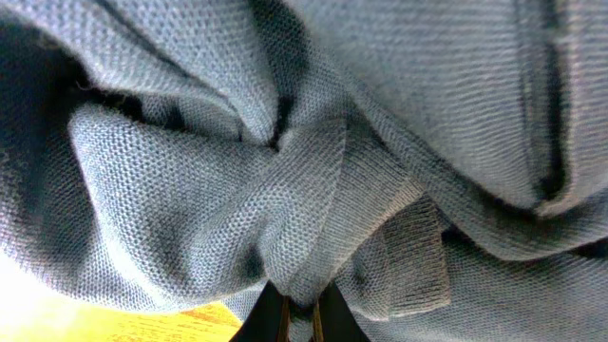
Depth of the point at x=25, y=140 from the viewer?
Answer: 6.8 cm
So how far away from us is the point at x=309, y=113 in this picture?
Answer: 7.5 cm
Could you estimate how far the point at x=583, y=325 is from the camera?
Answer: 9.1 cm
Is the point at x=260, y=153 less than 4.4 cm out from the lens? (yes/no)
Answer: No
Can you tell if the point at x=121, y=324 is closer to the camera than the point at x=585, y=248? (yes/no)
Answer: No
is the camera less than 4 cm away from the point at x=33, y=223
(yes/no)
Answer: No
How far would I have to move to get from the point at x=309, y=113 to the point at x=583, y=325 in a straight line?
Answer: 10.2 cm
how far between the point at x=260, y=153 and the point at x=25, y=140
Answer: 5.2 cm
